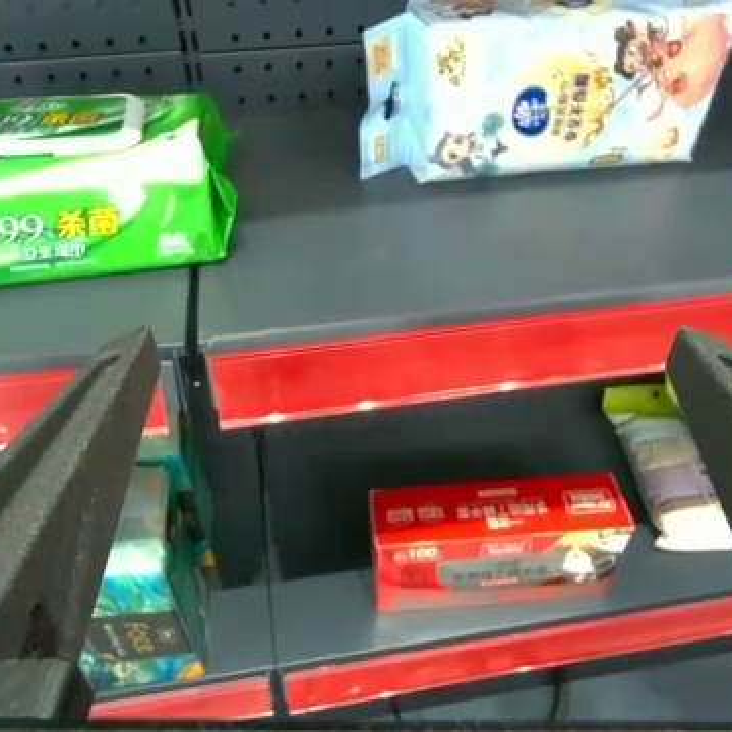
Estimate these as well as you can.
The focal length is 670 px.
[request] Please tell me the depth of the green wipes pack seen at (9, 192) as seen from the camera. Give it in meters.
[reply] 0.351 m
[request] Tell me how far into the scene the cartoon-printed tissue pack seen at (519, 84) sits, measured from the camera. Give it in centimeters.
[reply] 42.5 cm
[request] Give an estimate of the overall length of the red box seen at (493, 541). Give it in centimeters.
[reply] 23.5 cm
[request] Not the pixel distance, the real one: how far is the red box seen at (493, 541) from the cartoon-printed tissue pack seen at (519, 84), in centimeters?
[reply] 37.9 cm
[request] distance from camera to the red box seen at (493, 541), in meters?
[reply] 0.602 m
